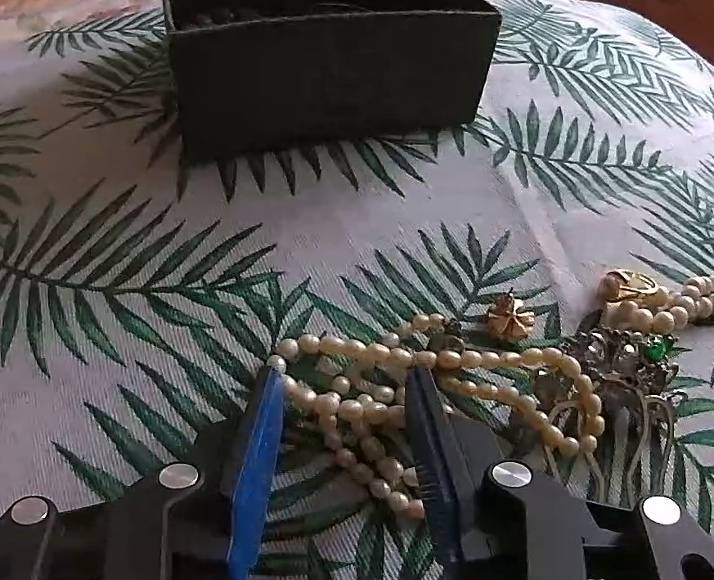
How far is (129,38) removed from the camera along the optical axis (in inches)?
9.69

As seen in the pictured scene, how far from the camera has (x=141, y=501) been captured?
6.8 cm

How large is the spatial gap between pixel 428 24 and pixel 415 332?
0.111 metres

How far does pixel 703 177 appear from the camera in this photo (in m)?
0.224

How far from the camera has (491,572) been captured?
0.065 m

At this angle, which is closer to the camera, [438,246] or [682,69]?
[438,246]

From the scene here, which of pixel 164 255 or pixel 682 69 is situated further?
pixel 682 69

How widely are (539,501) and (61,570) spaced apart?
7.5 cm

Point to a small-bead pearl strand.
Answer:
(372,411)

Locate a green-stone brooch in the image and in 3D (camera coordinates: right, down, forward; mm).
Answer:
(633, 359), at (81, 22, 131)

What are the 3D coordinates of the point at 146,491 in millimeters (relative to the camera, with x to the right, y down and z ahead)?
(-33, 32, 70)

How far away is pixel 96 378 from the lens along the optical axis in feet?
0.421

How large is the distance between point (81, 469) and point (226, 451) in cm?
5.9

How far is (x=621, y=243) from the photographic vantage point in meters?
0.183

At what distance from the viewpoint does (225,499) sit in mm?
73

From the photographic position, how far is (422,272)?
164mm

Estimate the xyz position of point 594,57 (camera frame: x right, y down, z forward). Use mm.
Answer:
(166, -158, 294)

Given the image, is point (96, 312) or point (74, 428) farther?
point (96, 312)

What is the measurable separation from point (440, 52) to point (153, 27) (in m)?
0.186

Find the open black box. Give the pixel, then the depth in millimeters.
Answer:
[320,42], 157 millimeters
